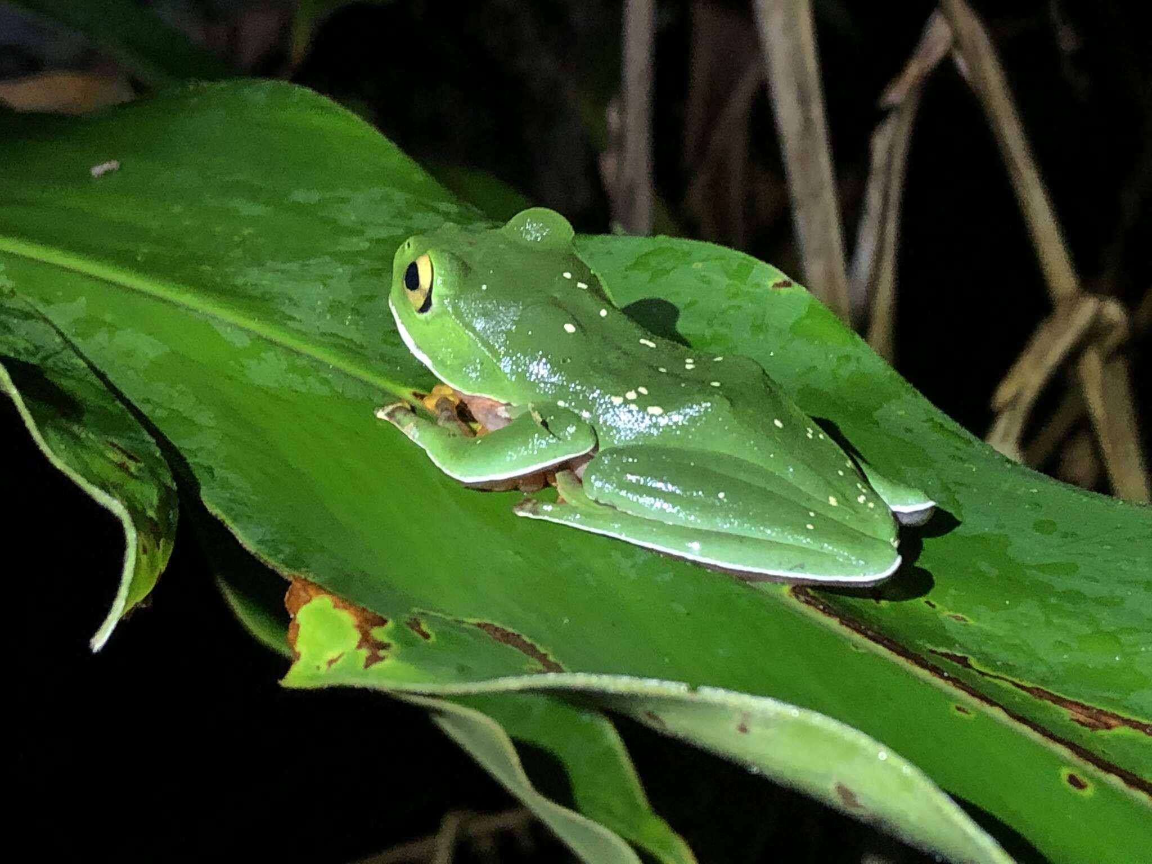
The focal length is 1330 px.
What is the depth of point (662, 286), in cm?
14.1
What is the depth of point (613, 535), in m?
0.116
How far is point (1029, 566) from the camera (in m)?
0.118
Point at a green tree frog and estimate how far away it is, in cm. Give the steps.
Location: (630, 416)
Edge pixels: (395, 282), (893, 568)
Apparent size = sqrt((893 - 395)**2 + (568 - 282)**2) = 574 px
Real size ~ 5.4 cm
Depth = focal length * real size / apparent size = 1330 * 5.4 / 574 = 12.5 cm
